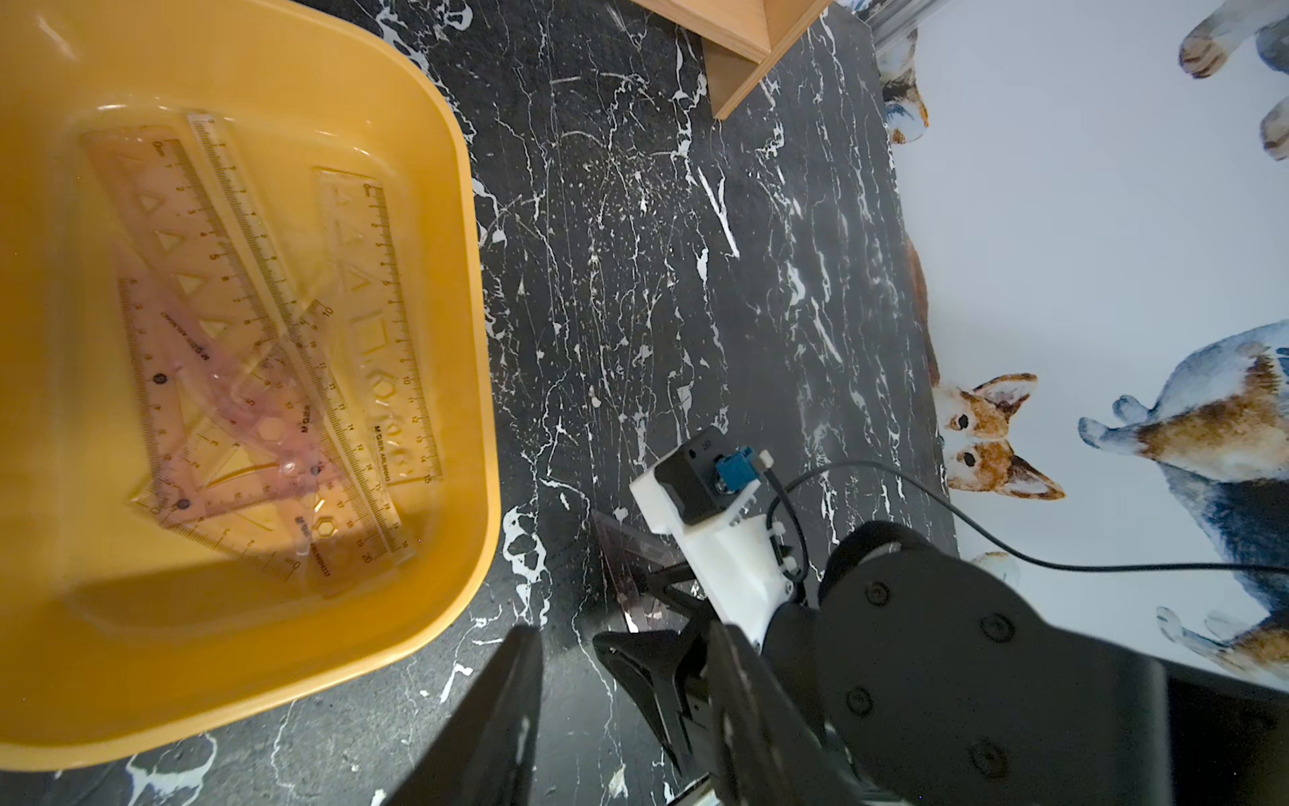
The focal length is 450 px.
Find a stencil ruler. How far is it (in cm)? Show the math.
Location: (378, 340)
Endpoints: (342, 172), (405, 482)
Size in pixels = √((405 - 342)² + (482 - 172)²) = 316 px
Actual size ≈ 15.5 cm
Depth = focal length · actual size / size in pixels = 450 · 15.5 / 316 = 22.1 cm
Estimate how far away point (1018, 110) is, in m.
0.528
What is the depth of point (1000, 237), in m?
0.550
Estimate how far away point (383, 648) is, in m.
0.170
